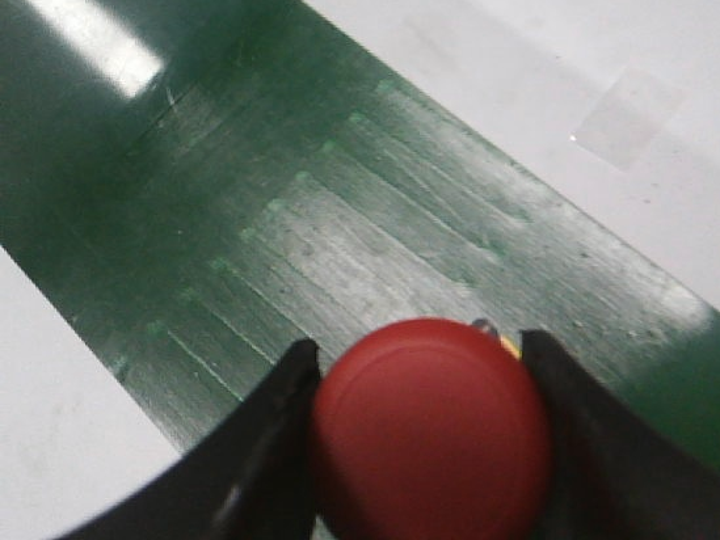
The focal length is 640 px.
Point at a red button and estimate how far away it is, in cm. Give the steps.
Location: (429, 448)
Edge pixels: (312, 429), (547, 429)
Span in pixels = 547 − 312 = 235 px
True span ≈ 3.3 cm
Depth = focal length × true span / span in pixels = 640 × 3.3 / 235 = 9.0 cm
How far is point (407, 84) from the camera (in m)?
0.239
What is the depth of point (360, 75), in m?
0.243
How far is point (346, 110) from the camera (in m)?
0.239
